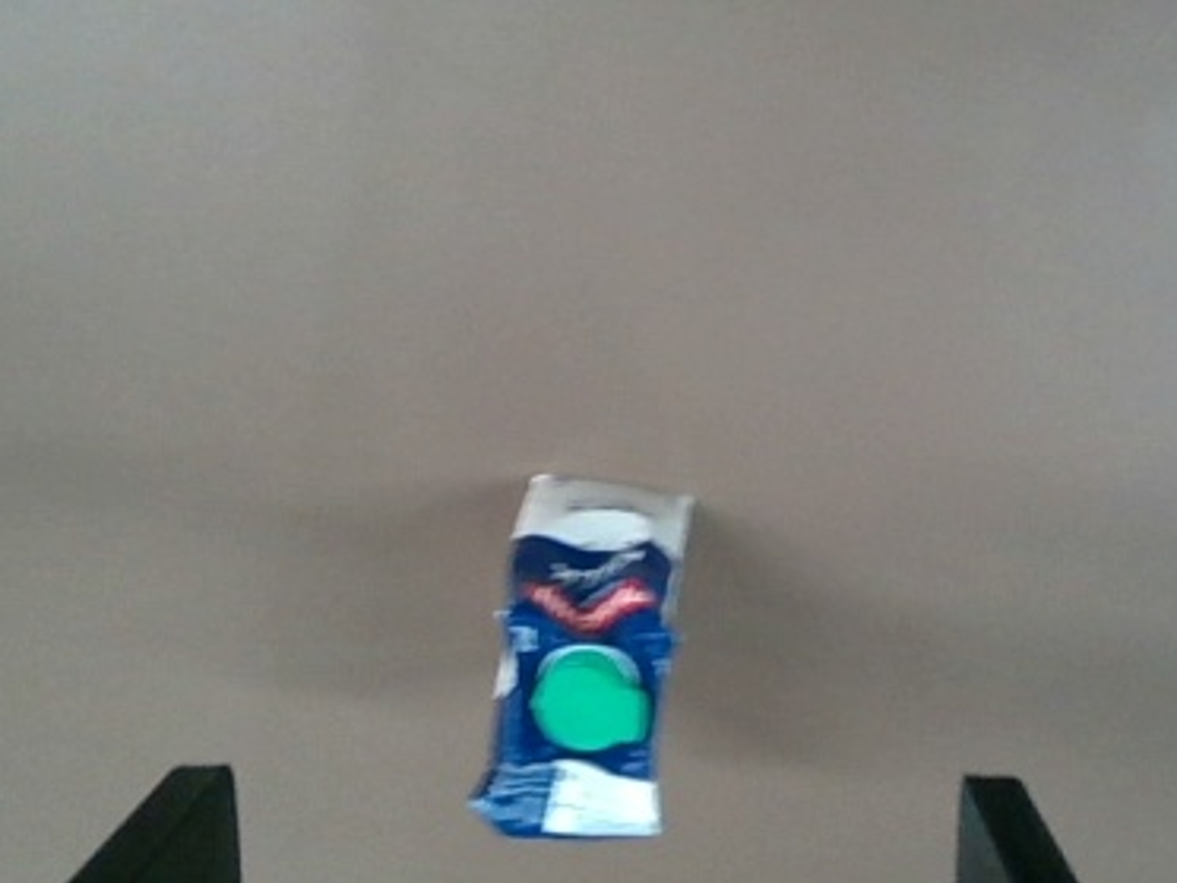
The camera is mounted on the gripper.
width (the green cap near column 590, row 701) - 1.5 inches.
viewer distance to the green cap near column 590, row 701 - 15.7 inches.
